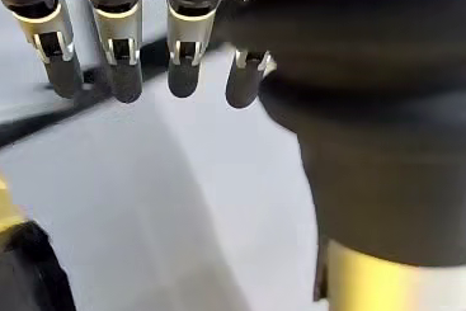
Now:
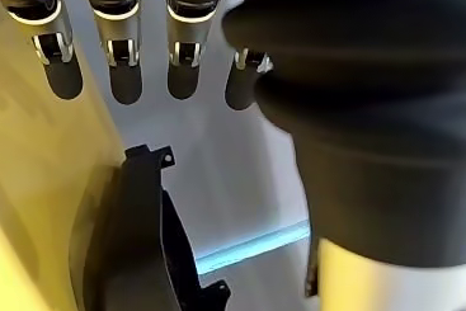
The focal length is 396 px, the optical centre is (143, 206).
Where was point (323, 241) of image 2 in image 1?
on the gripper
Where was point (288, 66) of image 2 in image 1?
on the gripper
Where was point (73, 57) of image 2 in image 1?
on the gripper
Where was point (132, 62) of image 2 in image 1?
on the gripper
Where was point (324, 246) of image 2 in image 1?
on the gripper
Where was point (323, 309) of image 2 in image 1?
on the gripper
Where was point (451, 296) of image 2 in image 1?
on the gripper
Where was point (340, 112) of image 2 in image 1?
on the gripper
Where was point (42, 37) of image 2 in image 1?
on the gripper
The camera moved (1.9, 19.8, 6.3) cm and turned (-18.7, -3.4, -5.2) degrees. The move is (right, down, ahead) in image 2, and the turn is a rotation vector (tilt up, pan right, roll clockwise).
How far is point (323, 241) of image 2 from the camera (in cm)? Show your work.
Same point in image 1: it moves with the camera, so can't triangulate
Estimated depth ≈ 6.8 cm
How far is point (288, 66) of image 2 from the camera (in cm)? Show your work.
Same point in image 1: it moves with the camera, so can't triangulate
Estimated depth ≈ 5.9 cm
